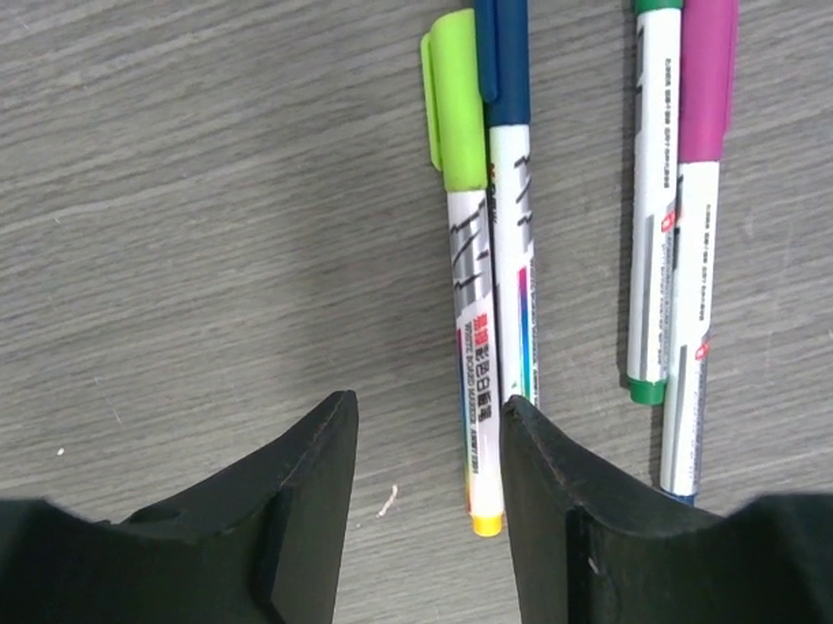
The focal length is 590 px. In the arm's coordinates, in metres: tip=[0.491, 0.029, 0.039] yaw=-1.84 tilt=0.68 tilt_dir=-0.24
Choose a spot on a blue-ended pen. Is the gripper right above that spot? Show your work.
Blue-ended pen: pixel (517, 373)
Spot straight below the gripper: (426, 382)
Error right in the picture ≈ 0.024 m
Error up in the picture ≈ 0.006 m
Picture right, in the arm's axes = (cos(yaw), sin(yaw)) = (cos(-1.84), sin(-1.84)) = (-0.266, -0.964)
Picture up, in the arm's axes = (-sin(yaw), cos(yaw)) = (0.964, -0.266)
Move = error right × picture right + error up × picture up = 0.024 × (-0.266, -0.964) + 0.006 × (0.964, -0.266) = (-0.001, -0.025) m
Target = tip + move = (0.491, 0.029) + (-0.001, -0.025) = (0.490, 0.004) m
Length of the move = √((-0.001)² + (-0.025)²) = 0.025 m
Lined up (within 0.02 m)? 0.025 ≥ 0.02, so no
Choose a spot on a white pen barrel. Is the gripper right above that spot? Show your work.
White pen barrel: pixel (697, 173)
Spot straight below the gripper: (426, 382)
Error right in the picture ≈ 0.067 m
Error up in the picture ≈ 0.058 m
Picture right, in the arm's axes = (cos(yaw), sin(yaw)) = (cos(-1.84), sin(-1.84)) = (-0.266, -0.964)
Picture up, in the arm's axes = (-sin(yaw), cos(yaw)) = (0.964, -0.266)
Move = error right × picture right + error up × picture up = 0.067 × (-0.266, -0.964) + 0.058 × (0.964, -0.266) = (0.038, -0.080) m
Target = tip + move = (0.491, 0.029) + (0.038, -0.080) = (0.529, -0.051) m
Length of the move = √(0.038² + (-0.080)²) = 0.089 m
Lined up (within 0.02 m)? 0.089 ≥ 0.02, so no
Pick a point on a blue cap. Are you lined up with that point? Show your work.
Blue cap: pixel (501, 55)
Spot straight below the gripper: (426, 382)
Error right in the picture ≈ 0.018 m
Error up in the picture ≈ 0.085 m
Picture right, in the arm's axes = (cos(yaw), sin(yaw)) = (cos(-1.84), sin(-1.84)) = (-0.266, -0.964)
Picture up, in the arm's axes = (-sin(yaw), cos(yaw)) = (0.964, -0.266)
Move = error right × picture right + error up × picture up = 0.018 × (-0.266, -0.964) + 0.085 × (0.964, -0.266) = (0.077, -0.040) m
Target = tip + move = (0.491, 0.029) + (0.077, -0.040) = (0.568, -0.011) m
Length of the move = √(0.077² + (-0.040)²) = 0.087 m
Lined up (within 0.02 m)? 0.087 ≥ 0.02, so no
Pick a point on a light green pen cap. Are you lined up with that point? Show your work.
Light green pen cap: pixel (457, 136)
Spot straight below the gripper: (426, 382)
Error right in the picture ≈ 0.008 m
Error up in the picture ≈ 0.066 m
Picture right, in the arm's axes = (cos(yaw), sin(yaw)) = (cos(-1.84), sin(-1.84)) = (-0.266, -0.964)
Picture up, in the arm's axes = (-sin(yaw), cos(yaw)) = (0.964, -0.266)
Move = error right × picture right + error up × picture up = 0.008 × (-0.266, -0.964) + 0.066 × (0.964, -0.266) = (0.061, -0.025) m
Target = tip + move = (0.491, 0.029) + (0.061, -0.025) = (0.552, 0.004) m
Length of the move = √(0.061² + (-0.025)²) = 0.066 m
Lined up (within 0.02 m)? 0.066 ≥ 0.02, so no
